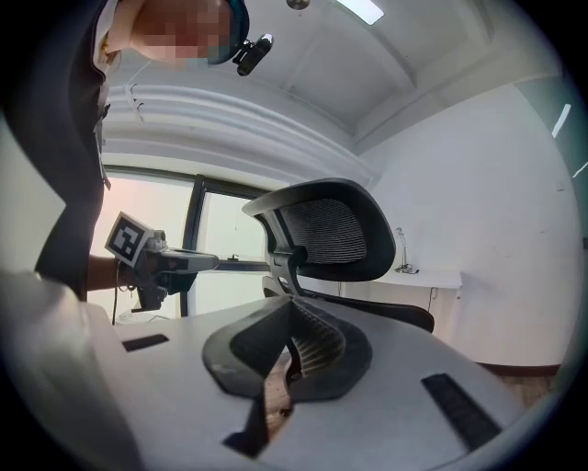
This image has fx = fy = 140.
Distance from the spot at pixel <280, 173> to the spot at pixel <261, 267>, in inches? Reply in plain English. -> The distance from the spot at pixel <261, 267> to the spot at pixel <280, 173> is 41.3 in.
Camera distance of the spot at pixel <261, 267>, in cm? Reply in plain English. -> The spot at pixel <261, 267> appears at a camera distance of 147.8 cm.
